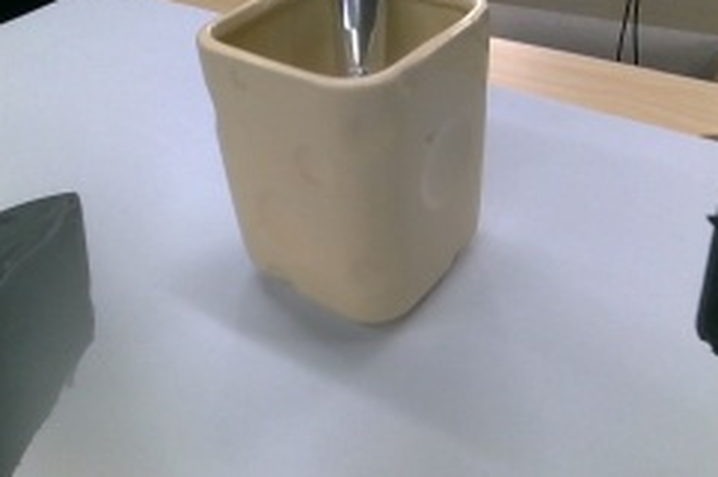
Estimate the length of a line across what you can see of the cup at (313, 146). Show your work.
True size ≈ 9.5 cm
Edge pixels: (219, 143), (480, 153)
Apparent size = sqrt((480 - 219)^2 + (153 - 143)^2) = 261 px
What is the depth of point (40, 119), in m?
0.409
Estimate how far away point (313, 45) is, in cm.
26.5
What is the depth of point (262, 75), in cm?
19.8
